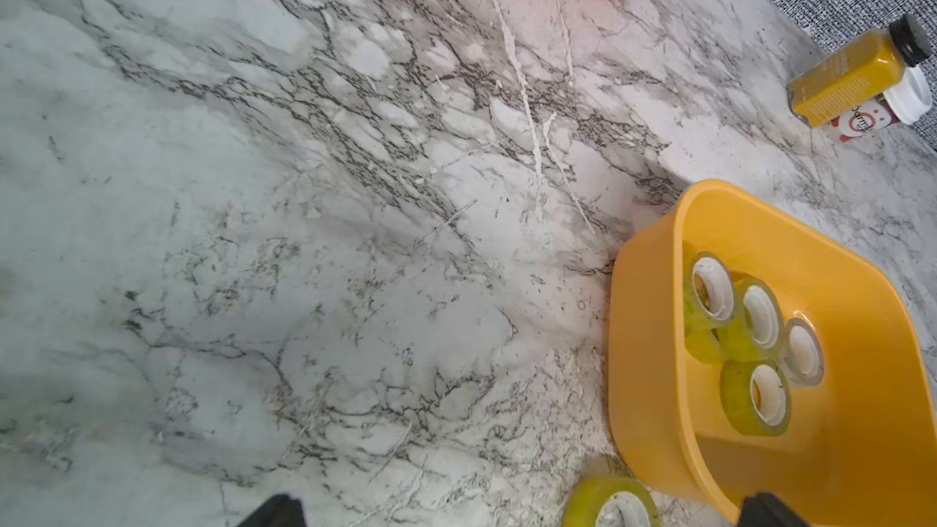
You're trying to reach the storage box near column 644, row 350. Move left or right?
Right
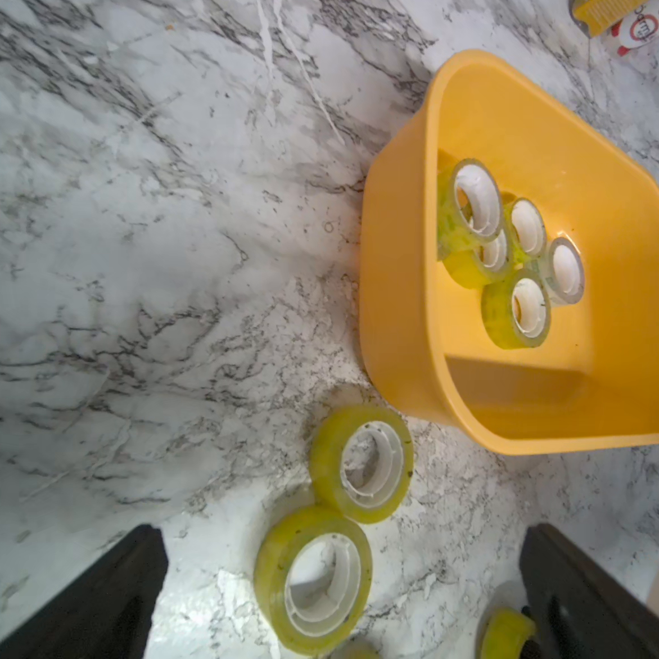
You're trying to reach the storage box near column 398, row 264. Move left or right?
Right
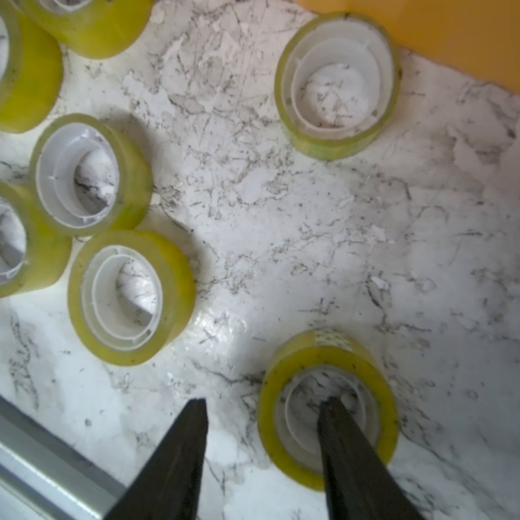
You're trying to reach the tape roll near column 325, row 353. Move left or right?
Right
